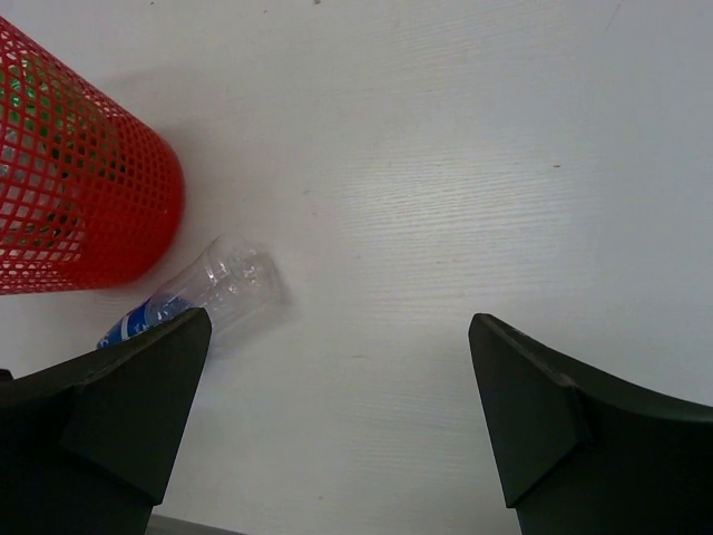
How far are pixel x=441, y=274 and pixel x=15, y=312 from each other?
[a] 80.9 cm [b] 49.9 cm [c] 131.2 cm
[b] 49.9 cm
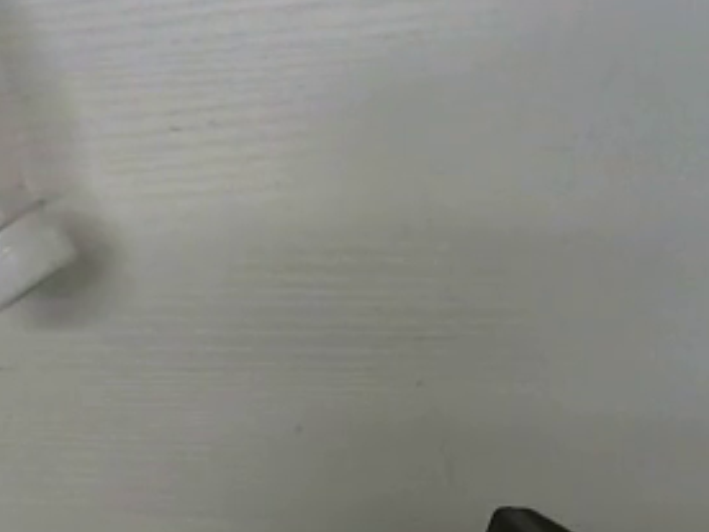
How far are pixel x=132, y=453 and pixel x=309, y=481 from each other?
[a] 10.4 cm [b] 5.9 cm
[b] 5.9 cm
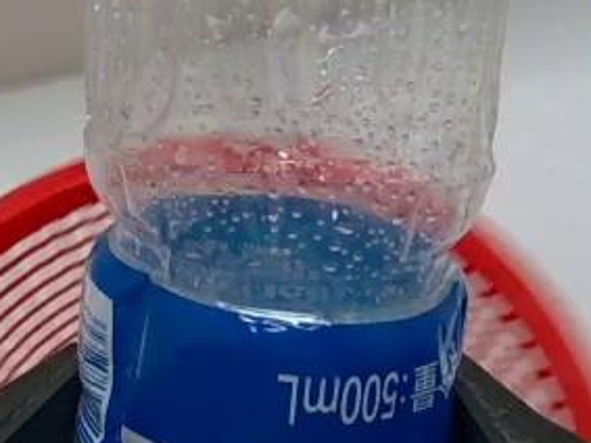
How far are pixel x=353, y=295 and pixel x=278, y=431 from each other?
2.0 cm
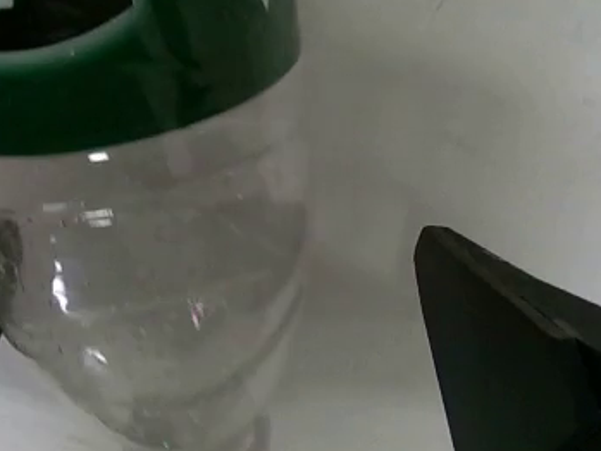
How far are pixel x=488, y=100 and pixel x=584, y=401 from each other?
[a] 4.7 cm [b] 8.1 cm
[b] 8.1 cm
